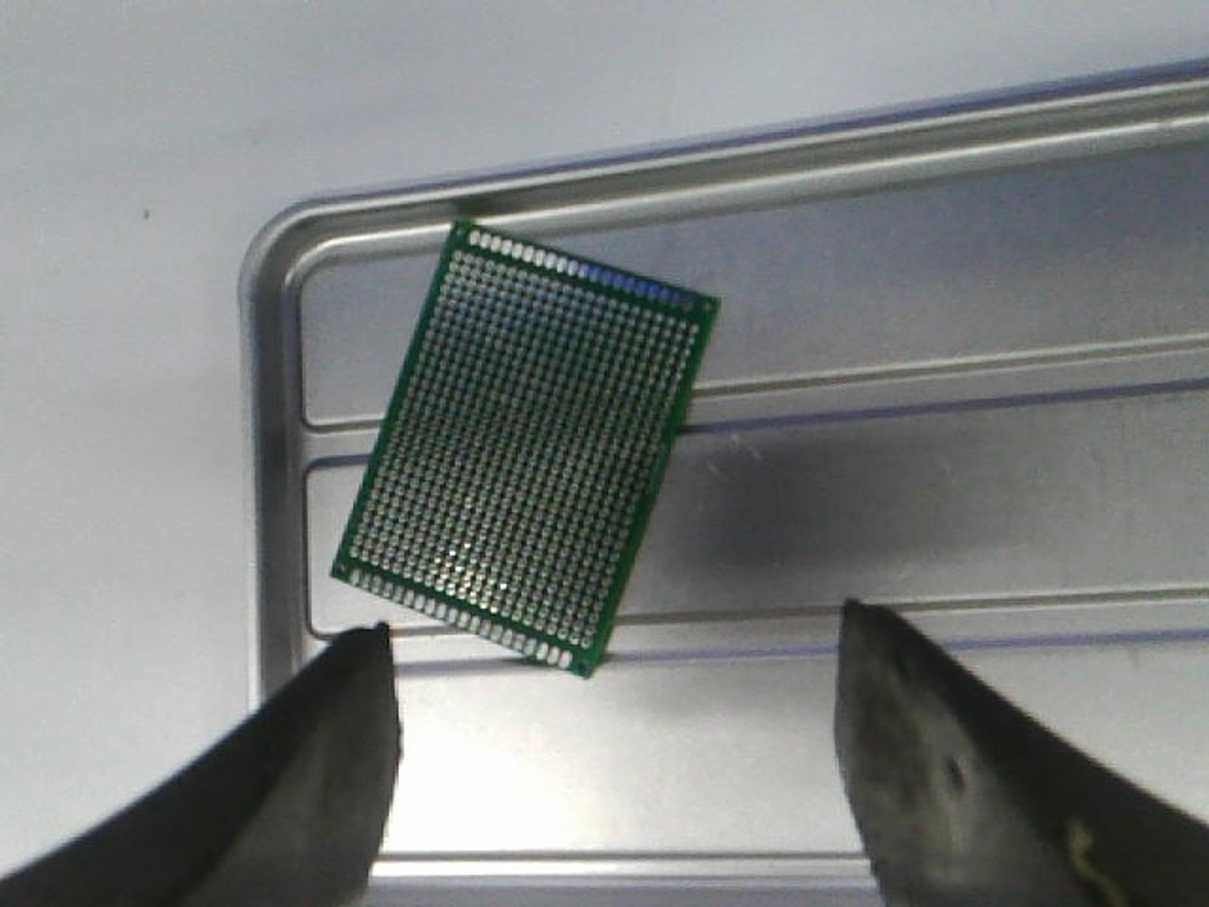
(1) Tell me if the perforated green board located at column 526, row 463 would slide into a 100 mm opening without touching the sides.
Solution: yes
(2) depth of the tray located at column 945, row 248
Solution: Along the camera's viewing axis, the tray located at column 945, row 248 is 17.3 cm out.
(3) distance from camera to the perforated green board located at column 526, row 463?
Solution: Measured from the camera, the perforated green board located at column 526, row 463 is 18.7 cm away.
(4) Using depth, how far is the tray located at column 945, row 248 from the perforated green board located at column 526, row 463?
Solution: The tray located at column 945, row 248 and the perforated green board located at column 526, row 463 sit about 9.0 cm from each other.
